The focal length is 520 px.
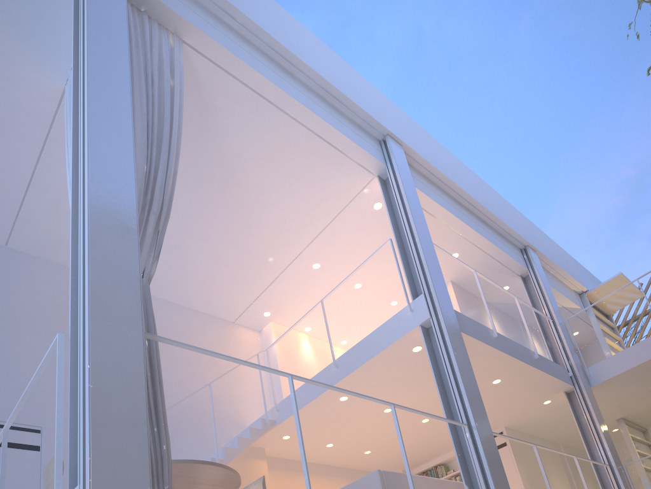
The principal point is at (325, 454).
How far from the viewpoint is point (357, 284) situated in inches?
172

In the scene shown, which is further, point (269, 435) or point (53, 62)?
point (269, 435)

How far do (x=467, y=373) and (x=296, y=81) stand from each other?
1.91 m

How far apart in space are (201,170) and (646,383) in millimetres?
3761

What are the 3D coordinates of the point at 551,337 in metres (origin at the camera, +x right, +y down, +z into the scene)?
(1.90, -0.99, 4.40)

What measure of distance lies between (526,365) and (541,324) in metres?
1.06

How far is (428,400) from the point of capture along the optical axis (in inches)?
154

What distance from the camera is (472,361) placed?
11.4 feet

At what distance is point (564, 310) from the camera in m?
5.26

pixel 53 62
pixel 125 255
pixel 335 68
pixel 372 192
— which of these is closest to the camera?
pixel 125 255

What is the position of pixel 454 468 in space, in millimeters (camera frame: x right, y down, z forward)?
(1274, 136, 5176)

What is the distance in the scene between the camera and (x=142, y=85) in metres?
2.14

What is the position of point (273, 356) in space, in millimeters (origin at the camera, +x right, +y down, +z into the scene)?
(-453, -854, 4523)

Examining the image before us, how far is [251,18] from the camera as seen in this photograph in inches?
105

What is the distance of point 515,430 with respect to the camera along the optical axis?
4811 millimetres

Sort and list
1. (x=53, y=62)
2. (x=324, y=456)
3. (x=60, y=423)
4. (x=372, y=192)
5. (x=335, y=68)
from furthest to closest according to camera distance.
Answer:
(x=324, y=456) > (x=372, y=192) > (x=335, y=68) > (x=53, y=62) > (x=60, y=423)

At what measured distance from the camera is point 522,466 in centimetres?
462

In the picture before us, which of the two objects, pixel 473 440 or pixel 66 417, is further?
pixel 66 417

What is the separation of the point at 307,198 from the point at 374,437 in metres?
1.89

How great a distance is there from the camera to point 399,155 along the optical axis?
3.37 m

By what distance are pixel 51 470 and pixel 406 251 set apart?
2.36m

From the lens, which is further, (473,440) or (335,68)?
(335,68)

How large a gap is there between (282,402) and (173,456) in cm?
87
